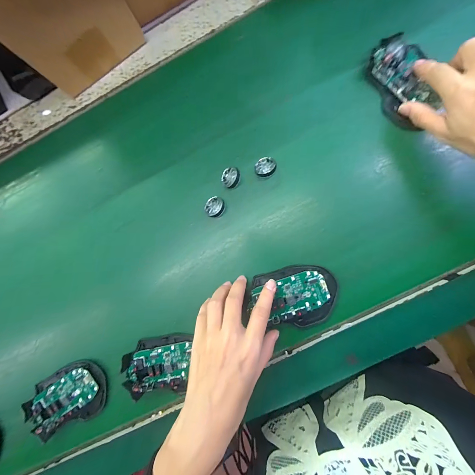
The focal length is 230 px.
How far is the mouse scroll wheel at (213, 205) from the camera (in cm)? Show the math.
Edges: (214, 196), (214, 217)
True size ≈ 2.6 cm
Apparent size = 217 - 196 = 21 px
Depth = focal length · true size / apparent size = 230 · 2.6 / 21 = 28.5 cm
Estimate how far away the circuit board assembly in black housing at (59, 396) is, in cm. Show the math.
Edges: (24, 421), (106, 376)
True size ≈ 12.6 cm
Apparent size = √((106 - 24)² + (421 - 376)²) = 94 px
Depth = focal length · true size / apparent size = 230 · 12.6 / 94 = 30.8 cm
